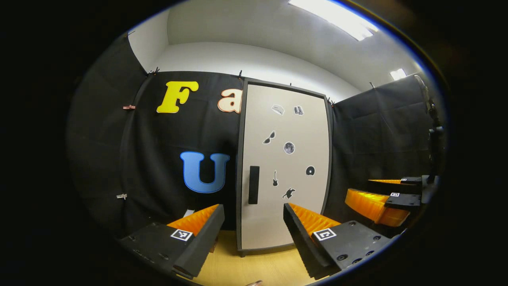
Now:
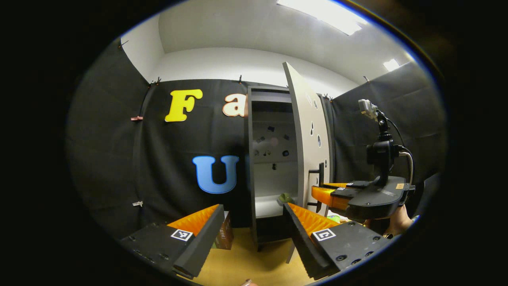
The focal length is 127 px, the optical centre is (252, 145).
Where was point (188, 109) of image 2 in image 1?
[181, 101]
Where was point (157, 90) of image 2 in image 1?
[154, 80]
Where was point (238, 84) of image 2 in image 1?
[237, 79]
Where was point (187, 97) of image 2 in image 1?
[183, 88]
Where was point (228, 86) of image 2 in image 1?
[226, 80]
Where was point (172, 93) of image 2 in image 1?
[168, 83]
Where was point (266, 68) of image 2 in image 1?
[266, 65]
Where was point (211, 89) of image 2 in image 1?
[208, 82]
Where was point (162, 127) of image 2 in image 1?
[153, 118]
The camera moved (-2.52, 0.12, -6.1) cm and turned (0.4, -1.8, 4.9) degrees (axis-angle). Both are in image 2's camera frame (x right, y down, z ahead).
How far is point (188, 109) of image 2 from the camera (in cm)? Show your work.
Same point in image 1: (181, 101)
Lens distortion: too large to triangulate
Depth by eye: about 85.7 cm
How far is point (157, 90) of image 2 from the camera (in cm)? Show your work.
Same point in image 1: (154, 80)
Lens distortion: too large to triangulate
Depth by eye: about 78.1 cm
